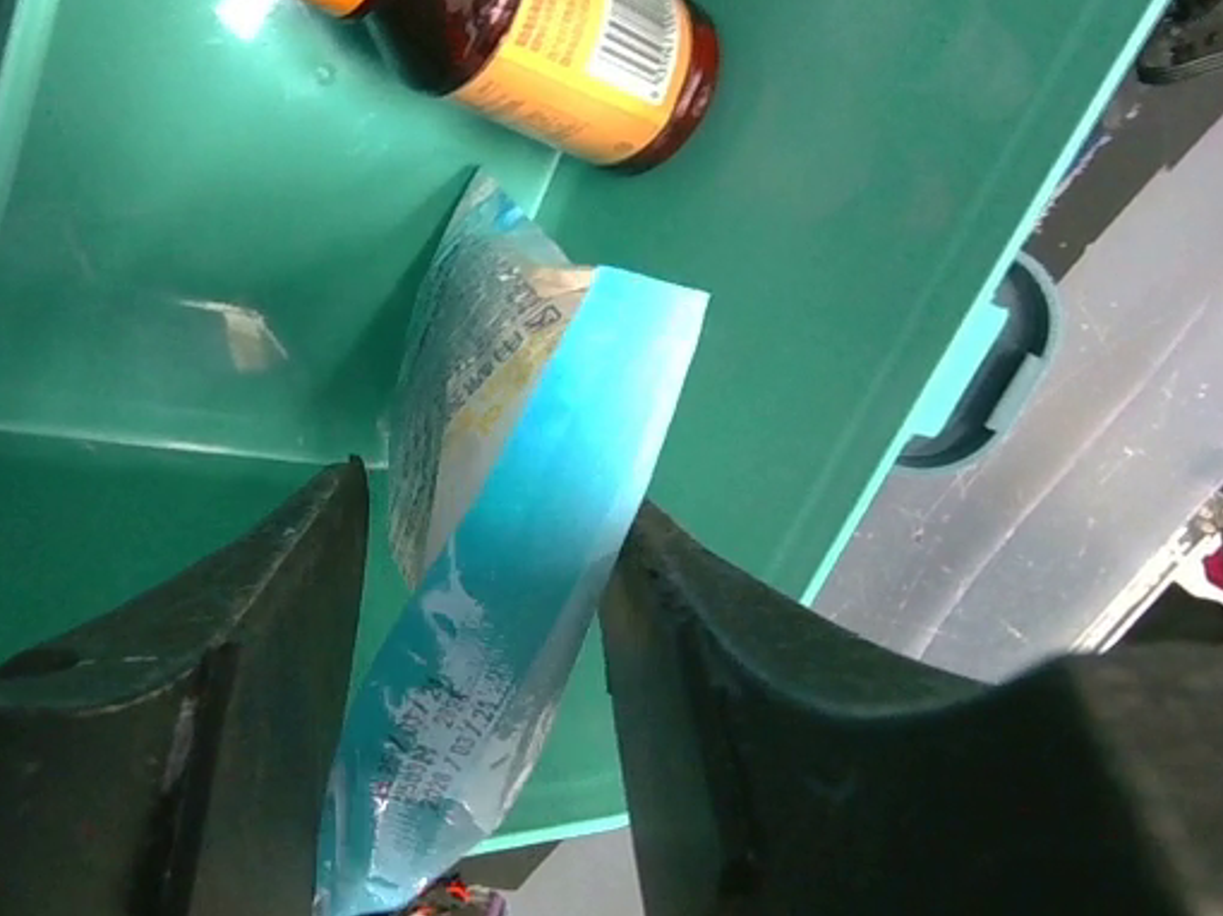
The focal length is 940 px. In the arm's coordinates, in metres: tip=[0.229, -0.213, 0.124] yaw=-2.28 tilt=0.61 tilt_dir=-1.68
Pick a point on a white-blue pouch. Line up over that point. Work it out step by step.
White-blue pouch: at (543, 365)
Going straight down, the gripper lands at: (267, 255)
Offset right in the image ≈ -0.005 m (measured parallel to the ground, though from here the point appears right of the landing spot)
Offset up in the image ≈ 0.037 m (measured parallel to the ground, though from here the point appears below the landing spot)
Image right, in the arm's axes = (cos(yaw), sin(yaw)) = (cos(-2.28), sin(-2.28)) = (-0.651, -0.759)
Image up, in the arm's axes = (-sin(yaw), cos(yaw)) = (0.759, -0.651)
Move = offset right × image right + offset up × image up = -0.005 × (-0.651, -0.759) + 0.037 × (0.759, -0.651) = (0.031, -0.020) m
New position = tip + move = (0.229, -0.213) + (0.031, -0.020) = (0.260, -0.233) m
Distance to move = √(0.031² + (-0.020)²) = 0.037 m
Lined up to begin with (within 0.02 m)? 0.037 ≥ 0.02, so no
